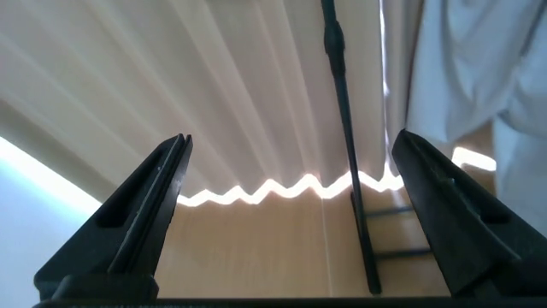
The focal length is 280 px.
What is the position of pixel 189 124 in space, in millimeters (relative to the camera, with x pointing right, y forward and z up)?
(-281, 986, 102)

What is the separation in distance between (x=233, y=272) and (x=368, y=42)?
986mm

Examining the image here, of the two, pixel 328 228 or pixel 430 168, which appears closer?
pixel 430 168

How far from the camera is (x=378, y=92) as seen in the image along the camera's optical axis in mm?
844

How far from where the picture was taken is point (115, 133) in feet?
3.460

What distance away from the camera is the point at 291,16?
685 millimetres

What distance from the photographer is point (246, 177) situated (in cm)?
126.7

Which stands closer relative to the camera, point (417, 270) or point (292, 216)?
point (417, 270)

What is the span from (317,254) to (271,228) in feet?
0.774

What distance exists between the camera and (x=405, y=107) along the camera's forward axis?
34.17 inches

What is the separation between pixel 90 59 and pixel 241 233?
873 mm

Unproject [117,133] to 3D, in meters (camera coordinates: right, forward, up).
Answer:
(-0.572, 1.054, 0.074)

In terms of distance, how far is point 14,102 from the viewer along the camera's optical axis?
0.955 m

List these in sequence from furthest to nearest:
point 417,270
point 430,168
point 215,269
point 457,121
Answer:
point 215,269 > point 417,270 > point 457,121 > point 430,168

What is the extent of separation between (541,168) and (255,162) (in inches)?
35.73

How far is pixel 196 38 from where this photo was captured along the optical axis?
762 millimetres

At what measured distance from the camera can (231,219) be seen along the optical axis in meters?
1.325

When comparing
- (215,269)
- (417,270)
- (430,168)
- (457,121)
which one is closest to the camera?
(430,168)

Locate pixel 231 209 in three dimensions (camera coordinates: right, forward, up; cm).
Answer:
(-18.5, 135.9, -26.9)

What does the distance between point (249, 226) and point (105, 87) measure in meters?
0.789

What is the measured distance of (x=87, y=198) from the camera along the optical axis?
1419mm

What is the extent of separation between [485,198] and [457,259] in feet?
0.088

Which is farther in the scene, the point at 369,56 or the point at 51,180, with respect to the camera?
the point at 51,180
